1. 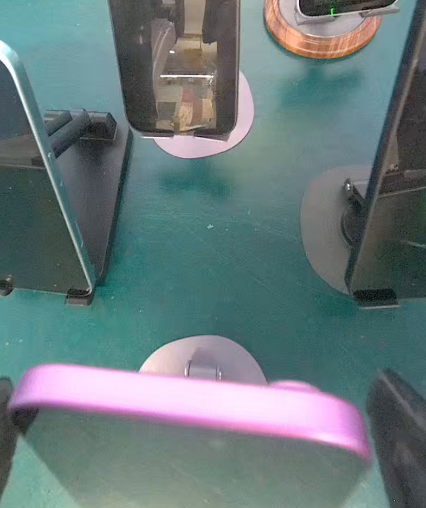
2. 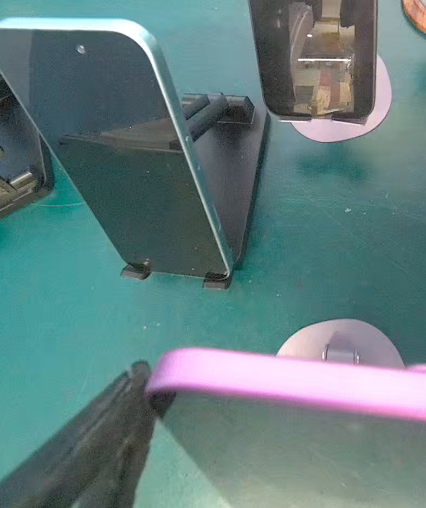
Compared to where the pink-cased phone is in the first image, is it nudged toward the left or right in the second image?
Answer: right
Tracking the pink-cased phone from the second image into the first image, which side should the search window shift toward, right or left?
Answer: left
